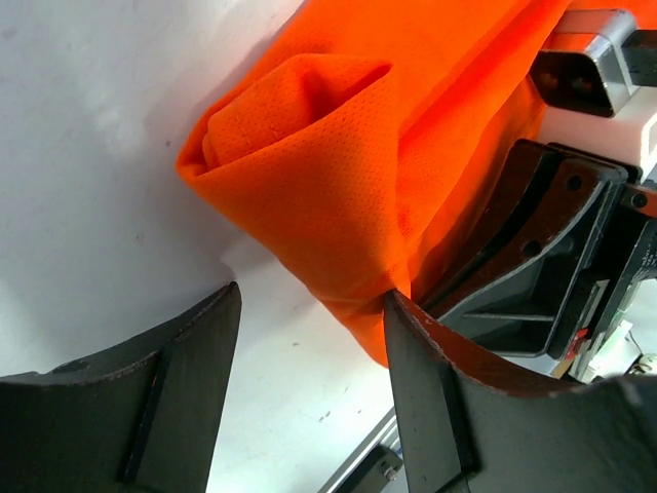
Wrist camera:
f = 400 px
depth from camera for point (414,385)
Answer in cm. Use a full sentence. In this image, the depth of point (414,385) is roughly 9.8 cm.
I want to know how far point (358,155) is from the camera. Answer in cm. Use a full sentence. Point (358,155) appears at a camera distance of 10.3 cm.
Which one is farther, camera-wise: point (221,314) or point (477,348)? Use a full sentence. In this photo, of point (221,314) and point (477,348), the more distant one is point (221,314).
